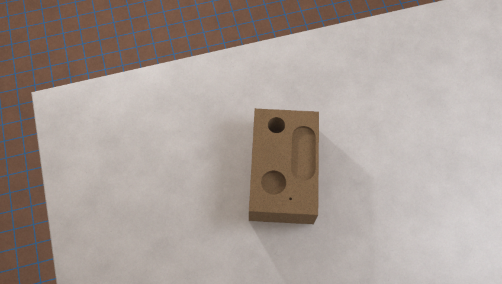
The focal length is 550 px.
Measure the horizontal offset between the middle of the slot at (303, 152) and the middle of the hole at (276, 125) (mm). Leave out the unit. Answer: 67
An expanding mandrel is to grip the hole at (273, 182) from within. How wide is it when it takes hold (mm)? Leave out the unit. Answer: 42
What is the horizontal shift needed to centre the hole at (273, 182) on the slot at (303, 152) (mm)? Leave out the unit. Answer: 73
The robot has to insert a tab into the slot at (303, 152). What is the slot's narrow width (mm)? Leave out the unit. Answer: 40
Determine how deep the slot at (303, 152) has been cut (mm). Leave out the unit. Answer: 8
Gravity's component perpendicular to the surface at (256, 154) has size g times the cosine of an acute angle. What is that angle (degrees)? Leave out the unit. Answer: 0
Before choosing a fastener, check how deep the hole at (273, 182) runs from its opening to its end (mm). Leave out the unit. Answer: 13
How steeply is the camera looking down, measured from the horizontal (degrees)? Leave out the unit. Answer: 69
